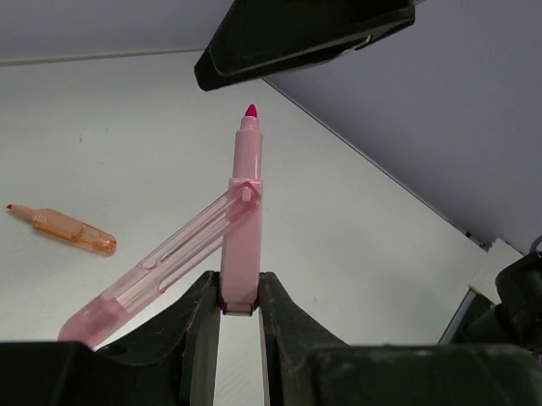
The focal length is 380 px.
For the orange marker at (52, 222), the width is 26 millimeters.
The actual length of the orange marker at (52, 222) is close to 119 millimeters.
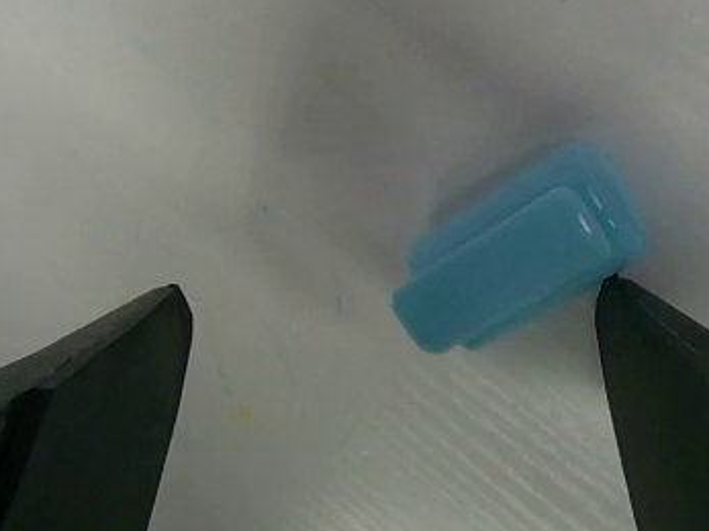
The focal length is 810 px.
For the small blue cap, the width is 25 millimeters.
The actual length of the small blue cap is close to 48 millimeters.
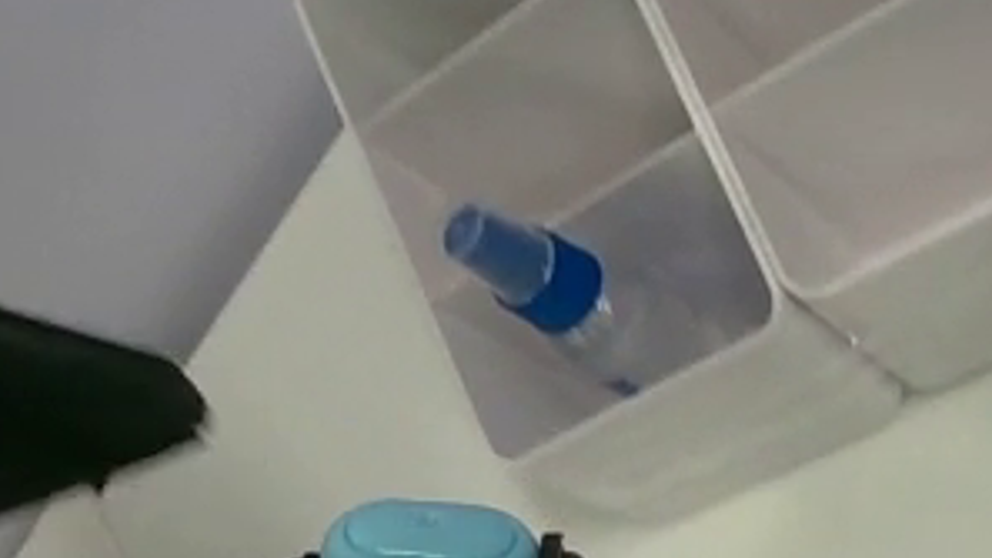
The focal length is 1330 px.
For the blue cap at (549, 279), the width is 20 millimeters.
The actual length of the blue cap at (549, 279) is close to 40 millimeters.
